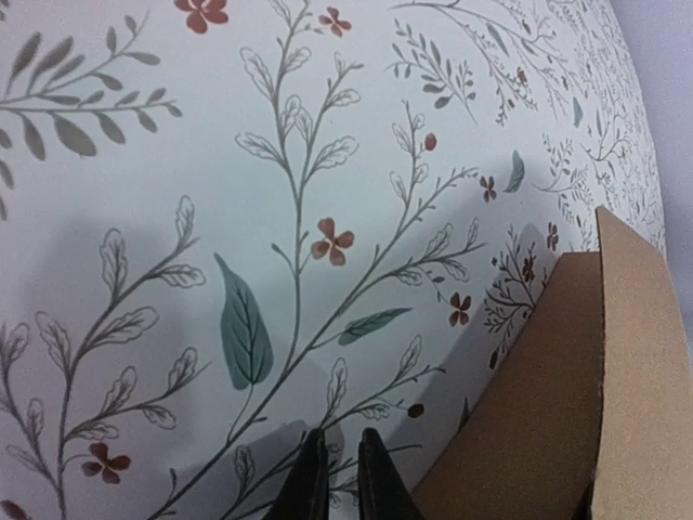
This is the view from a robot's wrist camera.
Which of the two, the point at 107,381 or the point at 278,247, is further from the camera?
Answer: The point at 278,247
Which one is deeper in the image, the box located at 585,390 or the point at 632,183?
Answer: The point at 632,183
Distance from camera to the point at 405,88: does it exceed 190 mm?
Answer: No
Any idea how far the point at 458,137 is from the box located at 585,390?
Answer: About 110 mm
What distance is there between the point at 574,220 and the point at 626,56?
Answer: About 489 mm
